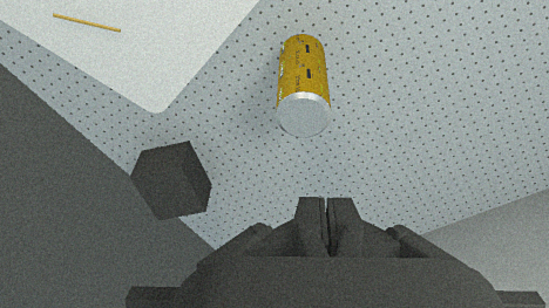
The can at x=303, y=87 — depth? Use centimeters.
40.1 centimeters
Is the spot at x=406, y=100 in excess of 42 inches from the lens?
no
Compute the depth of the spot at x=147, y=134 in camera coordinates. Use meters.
0.599 meters
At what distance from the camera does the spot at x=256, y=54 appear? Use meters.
0.515 meters
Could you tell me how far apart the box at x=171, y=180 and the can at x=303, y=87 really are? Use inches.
10.1 inches
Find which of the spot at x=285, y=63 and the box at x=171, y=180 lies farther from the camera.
the box at x=171, y=180
